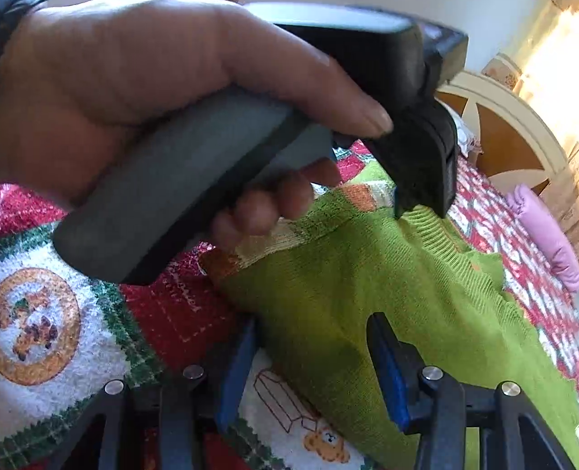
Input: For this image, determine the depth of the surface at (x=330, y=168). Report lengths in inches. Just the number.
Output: 5.0
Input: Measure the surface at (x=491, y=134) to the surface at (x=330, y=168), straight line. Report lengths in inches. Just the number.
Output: 66.1
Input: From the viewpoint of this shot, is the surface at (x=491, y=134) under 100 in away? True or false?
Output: True.
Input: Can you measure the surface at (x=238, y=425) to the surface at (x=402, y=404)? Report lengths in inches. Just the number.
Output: 2.4
